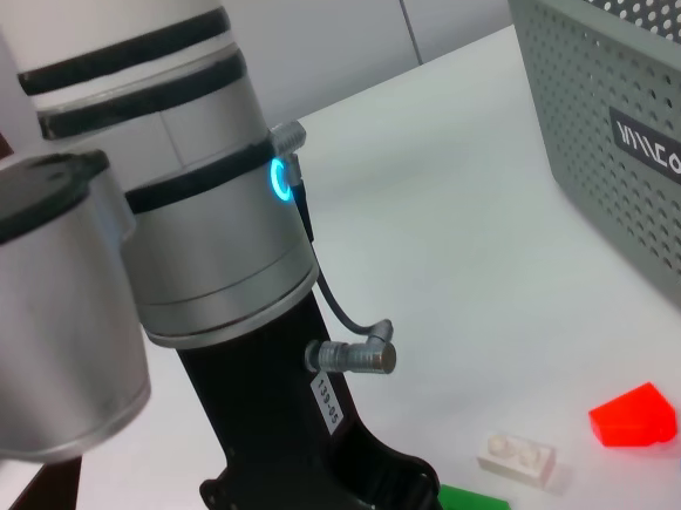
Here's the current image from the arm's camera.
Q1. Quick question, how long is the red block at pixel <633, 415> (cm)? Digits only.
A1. 3.4

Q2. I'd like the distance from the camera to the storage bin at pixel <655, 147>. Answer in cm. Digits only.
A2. 29.4

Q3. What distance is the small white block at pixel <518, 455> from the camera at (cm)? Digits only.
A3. 32.0

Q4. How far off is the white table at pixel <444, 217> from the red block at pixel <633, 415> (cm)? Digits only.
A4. 20.8

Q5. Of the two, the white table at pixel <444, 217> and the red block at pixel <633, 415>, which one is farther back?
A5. white table

